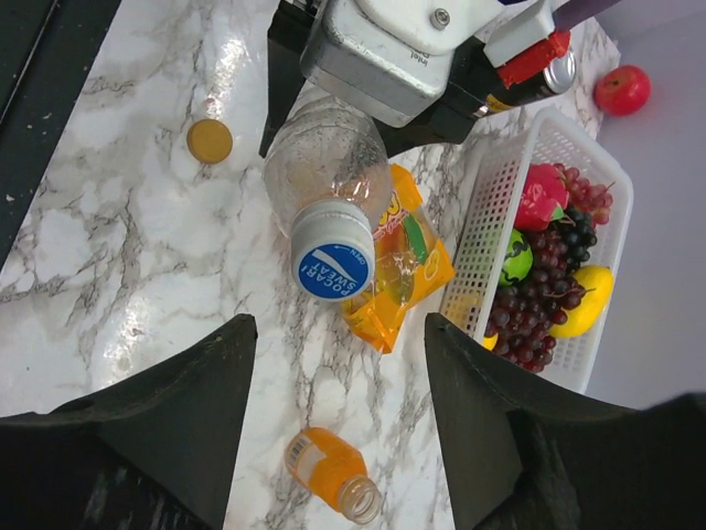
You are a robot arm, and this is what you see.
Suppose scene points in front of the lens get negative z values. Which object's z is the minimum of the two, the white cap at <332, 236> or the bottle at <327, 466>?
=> The bottle
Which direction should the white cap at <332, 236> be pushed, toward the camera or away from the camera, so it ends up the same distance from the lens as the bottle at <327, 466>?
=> Away from the camera
